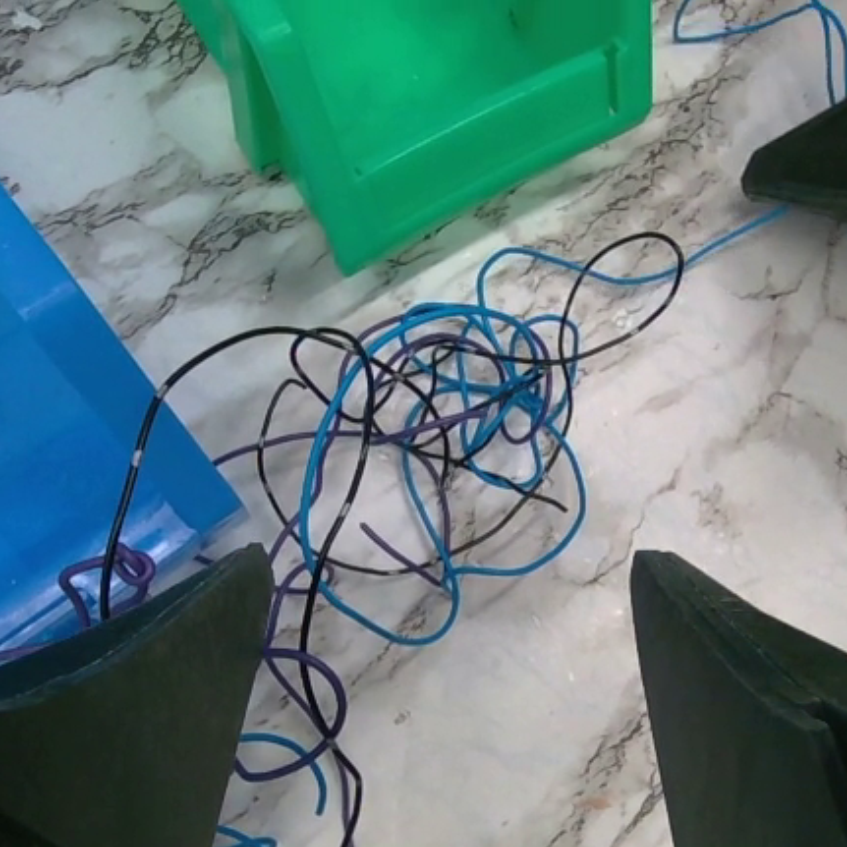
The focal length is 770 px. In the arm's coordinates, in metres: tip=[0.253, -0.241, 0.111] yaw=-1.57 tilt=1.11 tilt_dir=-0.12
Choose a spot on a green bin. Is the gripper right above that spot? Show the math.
Green bin: pixel (407, 107)
Where the gripper would land: (397, 600)
Gap right in the picture ≈ -0.001 m
Gap up in the picture ≈ 0.168 m
Picture right, in the arm's axes = (cos(yaw), sin(yaw)) = (cos(-1.57), sin(-1.57)) = (0.001, -1.000)
Picture up, in the arm's axes = (-sin(yaw), cos(yaw)) = (1.000, 0.001)
Move = gap right × picture right + gap up × picture up = -0.001 × (0.001, -1.000) + 0.168 × (1.000, 0.001) = (0.168, 0.001) m
Goal = tip + move = (0.253, -0.241) + (0.168, 0.001) = (0.421, -0.240) m
Distance to move = √(0.168² + 0.001²) = 0.168 m
Lined up (within 0.02 m)? 0.168 ≥ 0.02, so no
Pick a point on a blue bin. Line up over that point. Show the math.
Blue bin: pixel (18, 437)
Where the gripper would land: (397, 600)
Gap right in the picture ≈ -0.110 m
Gap up in the picture ≈ 0.044 m
Picture right, in the arm's axes = (cos(yaw), sin(yaw)) = (cos(-1.57), sin(-1.57)) = (0.001, -1.000)
Picture up, in the arm's axes = (-sin(yaw), cos(yaw)) = (1.000, 0.001)
Move = gap right × picture right + gap up × picture up = -0.110 × (0.001, -1.000) + 0.044 × (1.000, 0.001) = (0.044, 0.110) m
Goal = tip + move = (0.253, -0.241) + (0.044, 0.110) = (0.297, -0.131) m
Distance to move = √(0.044² + 0.110²) = 0.118 m
Lined up to begin with (within 0.02 m)? 0.118 ≥ 0.02, so no
